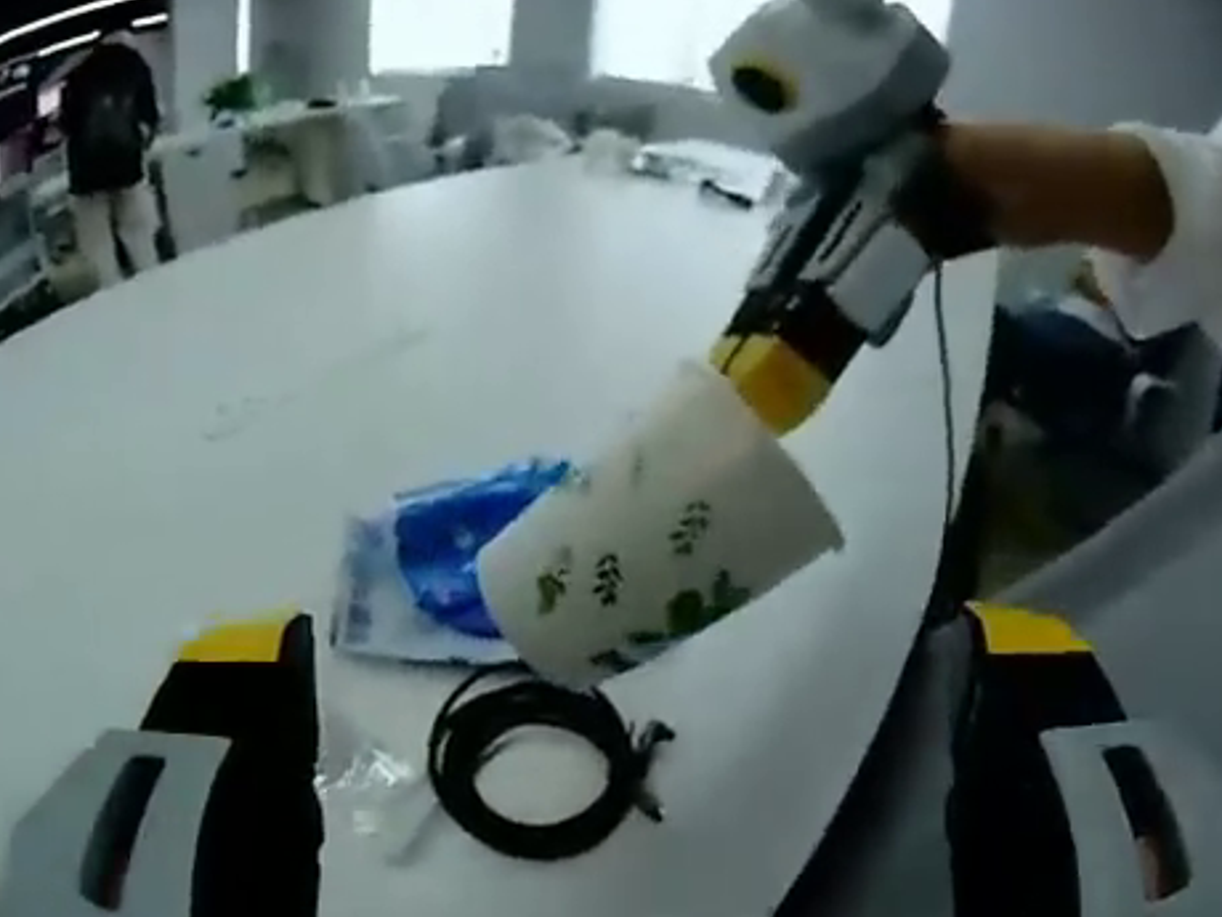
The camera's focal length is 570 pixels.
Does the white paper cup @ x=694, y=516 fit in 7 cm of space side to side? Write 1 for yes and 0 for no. 1
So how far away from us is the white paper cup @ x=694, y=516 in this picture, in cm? 12.3 cm.
